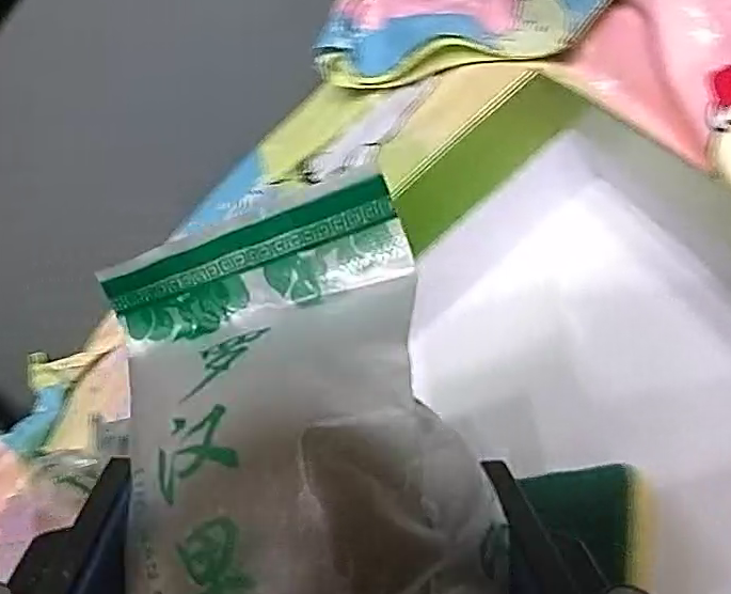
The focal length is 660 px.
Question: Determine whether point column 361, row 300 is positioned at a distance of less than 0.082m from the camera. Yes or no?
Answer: No.

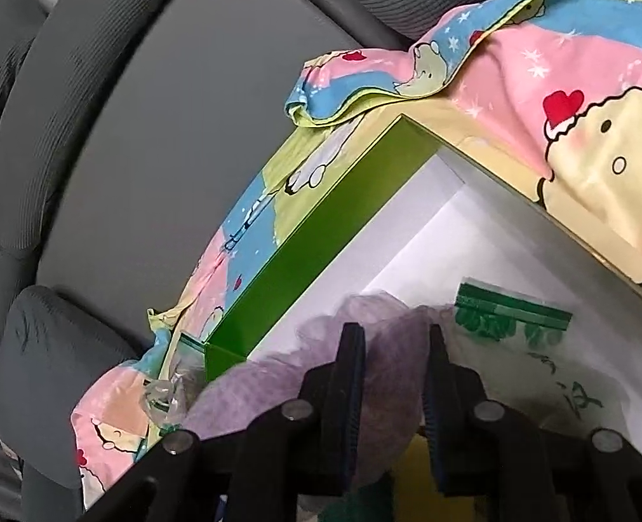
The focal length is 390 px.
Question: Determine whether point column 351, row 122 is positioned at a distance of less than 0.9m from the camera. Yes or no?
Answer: Yes.

